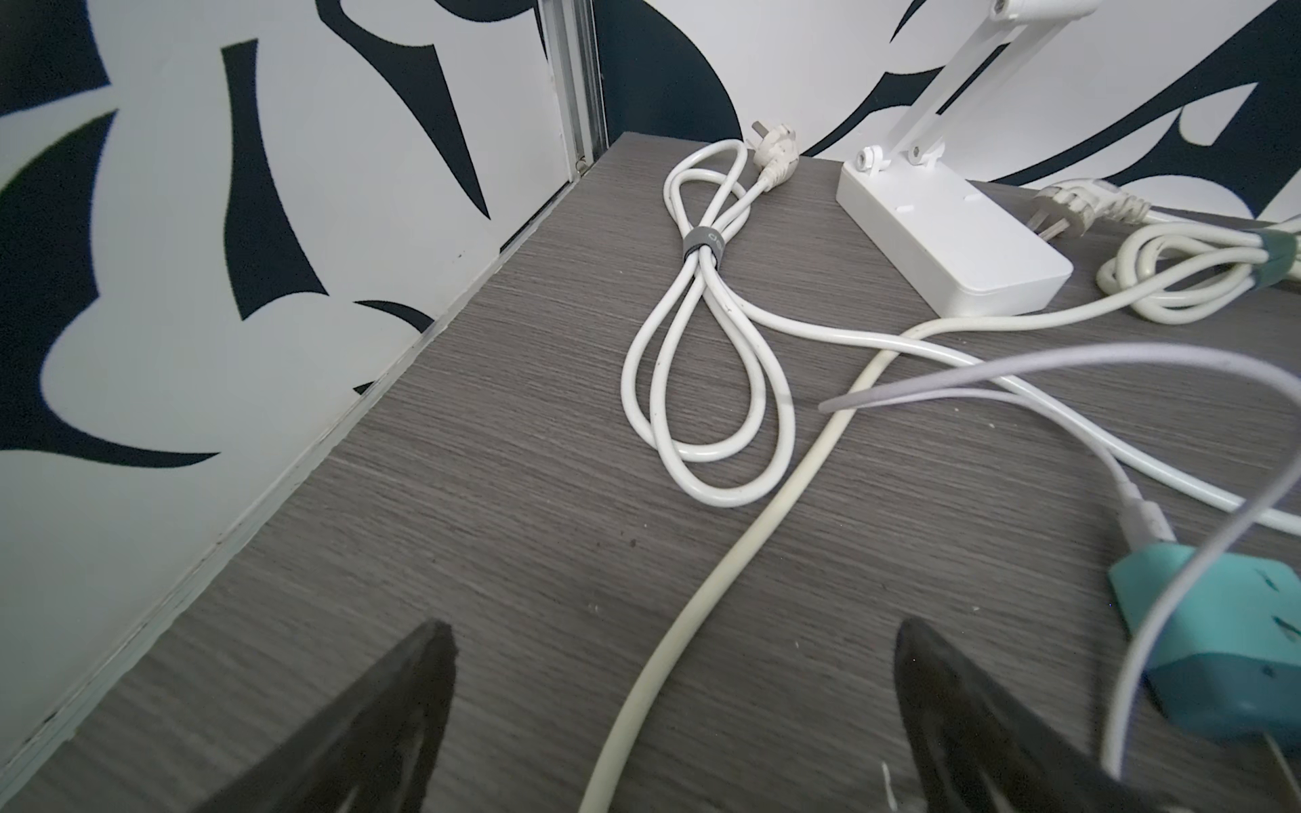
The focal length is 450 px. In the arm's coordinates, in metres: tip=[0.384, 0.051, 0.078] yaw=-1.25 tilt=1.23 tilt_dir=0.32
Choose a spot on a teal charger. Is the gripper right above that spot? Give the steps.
Teal charger: pixel (1194, 673)
Going straight down, the gripper lands at: (664, 713)
Error right in the picture ~ 0.148 m
Error up in the picture ~ 0.004 m
Picture right, in the arm's axes = (cos(yaw), sin(yaw)) = (cos(-1.25), sin(-1.25)) = (0.315, -0.949)
Picture up, in the arm's axes = (-sin(yaw), cos(yaw)) = (0.949, 0.315)
Move = error right * picture right + error up * picture up = 0.148 * (0.315, -0.949) + 0.004 * (0.949, 0.315) = (0.050, -0.139) m
New position = tip + move = (0.384, 0.051) + (0.050, -0.139) = (0.434, -0.088) m
Length of the move = sqrt(0.050**2 + (-0.139)**2) = 0.148 m
Lined up (within 0.02 m)? 0.148 >= 0.02, so no
